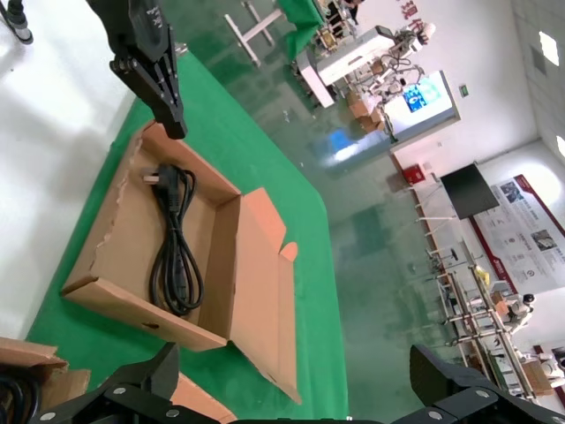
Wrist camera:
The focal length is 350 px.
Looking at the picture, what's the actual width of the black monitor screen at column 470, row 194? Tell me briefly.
Just about 61.6 centimetres.
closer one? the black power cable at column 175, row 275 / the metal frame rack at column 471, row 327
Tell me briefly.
The black power cable, it seems.
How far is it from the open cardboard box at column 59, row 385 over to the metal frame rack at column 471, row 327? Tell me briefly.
It comes to 519.7 centimetres.
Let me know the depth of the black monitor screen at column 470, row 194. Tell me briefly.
Roughly 570.2 centimetres.
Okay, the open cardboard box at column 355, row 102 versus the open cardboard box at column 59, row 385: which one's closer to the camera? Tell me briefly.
The open cardboard box at column 59, row 385, I think.
